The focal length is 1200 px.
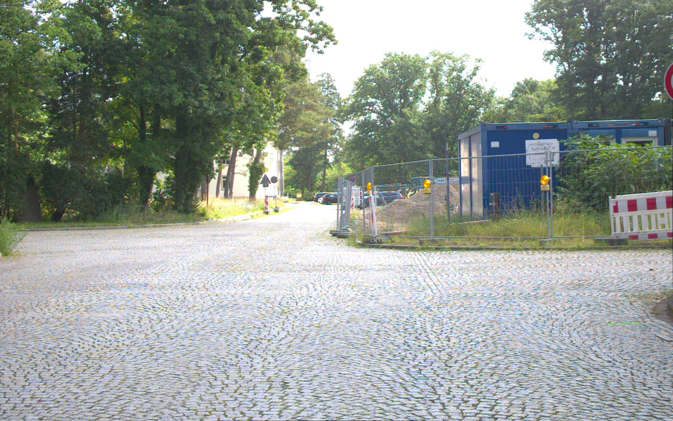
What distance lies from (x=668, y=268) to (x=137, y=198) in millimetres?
47378

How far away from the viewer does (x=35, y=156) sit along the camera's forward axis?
200 ft

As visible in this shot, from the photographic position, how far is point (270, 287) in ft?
60.2

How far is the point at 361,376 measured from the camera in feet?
31.4

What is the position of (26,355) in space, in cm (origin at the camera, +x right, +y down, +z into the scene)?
(-278, 134, 1084)

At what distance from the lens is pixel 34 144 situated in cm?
6108

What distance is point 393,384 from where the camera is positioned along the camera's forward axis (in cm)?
929

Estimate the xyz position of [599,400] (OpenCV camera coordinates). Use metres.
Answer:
(1.92, 1.39, 8.68)

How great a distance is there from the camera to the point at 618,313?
14717mm

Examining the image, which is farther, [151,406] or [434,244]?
[434,244]

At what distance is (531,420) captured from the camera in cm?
787

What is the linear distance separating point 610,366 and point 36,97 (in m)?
47.1

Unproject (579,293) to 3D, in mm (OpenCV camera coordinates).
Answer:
(3492, 1239, 17113)

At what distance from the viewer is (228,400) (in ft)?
28.2

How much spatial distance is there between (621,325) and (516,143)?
61.2ft

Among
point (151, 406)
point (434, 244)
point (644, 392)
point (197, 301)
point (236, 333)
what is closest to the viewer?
point (151, 406)

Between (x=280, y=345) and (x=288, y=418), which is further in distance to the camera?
(x=280, y=345)

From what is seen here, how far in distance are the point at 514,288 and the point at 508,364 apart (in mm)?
7600

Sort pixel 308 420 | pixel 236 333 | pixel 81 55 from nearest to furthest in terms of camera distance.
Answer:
pixel 308 420, pixel 236 333, pixel 81 55

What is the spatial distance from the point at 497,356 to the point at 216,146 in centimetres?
5552

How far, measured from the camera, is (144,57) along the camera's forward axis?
64226 millimetres

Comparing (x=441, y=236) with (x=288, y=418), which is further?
(x=441, y=236)

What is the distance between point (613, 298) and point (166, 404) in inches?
371
